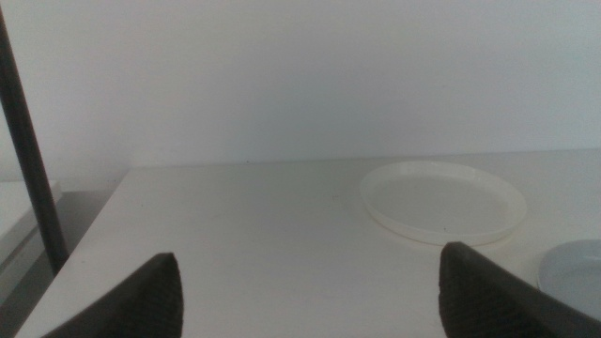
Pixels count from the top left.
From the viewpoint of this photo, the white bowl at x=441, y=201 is 536mm away.
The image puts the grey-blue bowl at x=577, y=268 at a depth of 412mm.
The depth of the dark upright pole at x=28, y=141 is 396mm.
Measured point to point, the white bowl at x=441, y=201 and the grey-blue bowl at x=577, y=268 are 163mm apart.
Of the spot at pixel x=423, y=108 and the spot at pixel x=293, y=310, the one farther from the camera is the spot at pixel x=423, y=108.
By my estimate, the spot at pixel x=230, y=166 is 662mm from the camera.
